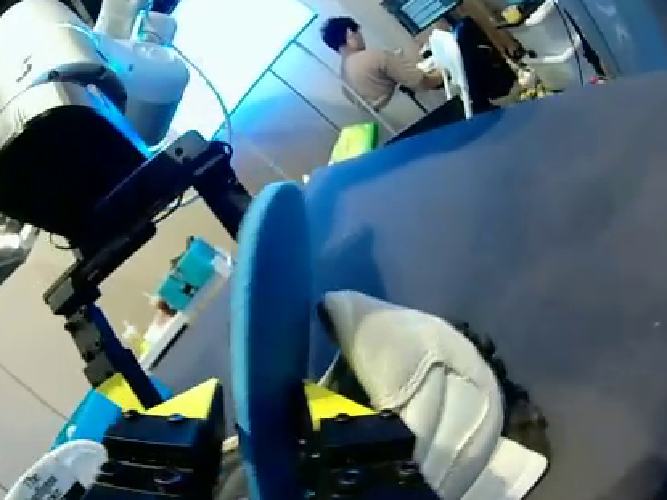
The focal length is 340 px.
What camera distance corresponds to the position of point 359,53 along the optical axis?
1582mm

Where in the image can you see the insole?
(272, 325)

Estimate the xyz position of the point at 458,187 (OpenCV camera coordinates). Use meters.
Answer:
(0.134, -0.064, 0.339)

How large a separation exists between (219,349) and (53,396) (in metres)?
2.101

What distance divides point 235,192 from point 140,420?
0.384 feet

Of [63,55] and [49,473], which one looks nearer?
[49,473]

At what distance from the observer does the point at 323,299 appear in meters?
0.116

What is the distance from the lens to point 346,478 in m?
0.065

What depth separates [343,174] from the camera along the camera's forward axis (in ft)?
2.407

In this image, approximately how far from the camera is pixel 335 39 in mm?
1650

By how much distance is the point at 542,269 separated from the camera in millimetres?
194

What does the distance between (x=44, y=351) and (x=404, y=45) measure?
11.251 feet

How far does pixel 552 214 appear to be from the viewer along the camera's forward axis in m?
0.213

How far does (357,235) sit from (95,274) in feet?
1.151

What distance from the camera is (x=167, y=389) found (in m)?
0.587

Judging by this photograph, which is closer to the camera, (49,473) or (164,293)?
(49,473)

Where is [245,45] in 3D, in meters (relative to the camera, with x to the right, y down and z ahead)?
(-0.412, -1.080, 1.516)

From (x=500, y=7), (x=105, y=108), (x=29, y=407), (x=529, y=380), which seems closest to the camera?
(x=105, y=108)
